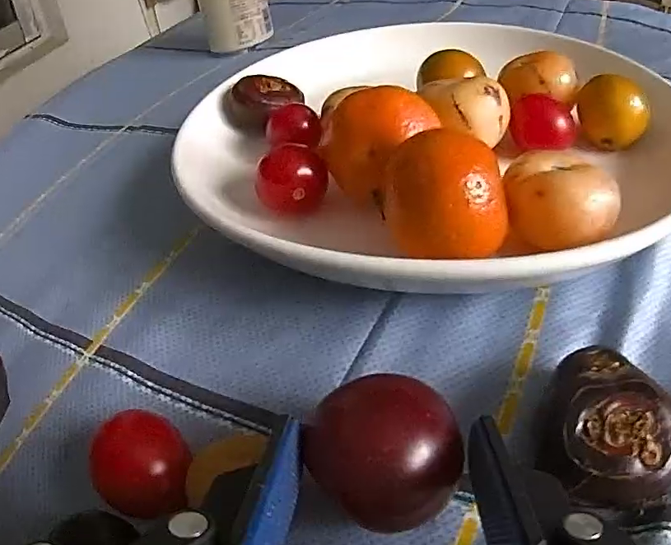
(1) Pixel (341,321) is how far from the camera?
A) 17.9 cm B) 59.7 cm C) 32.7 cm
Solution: A
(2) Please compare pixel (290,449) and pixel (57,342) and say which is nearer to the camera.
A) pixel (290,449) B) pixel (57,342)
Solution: A
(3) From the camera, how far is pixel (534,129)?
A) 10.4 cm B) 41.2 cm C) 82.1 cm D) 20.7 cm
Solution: D
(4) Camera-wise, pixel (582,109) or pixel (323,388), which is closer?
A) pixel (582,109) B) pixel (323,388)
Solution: B
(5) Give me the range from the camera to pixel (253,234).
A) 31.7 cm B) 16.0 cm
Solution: B
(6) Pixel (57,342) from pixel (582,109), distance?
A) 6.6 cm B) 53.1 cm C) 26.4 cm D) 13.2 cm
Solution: C
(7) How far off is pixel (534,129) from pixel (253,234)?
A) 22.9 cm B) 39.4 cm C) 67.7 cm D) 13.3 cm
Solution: D
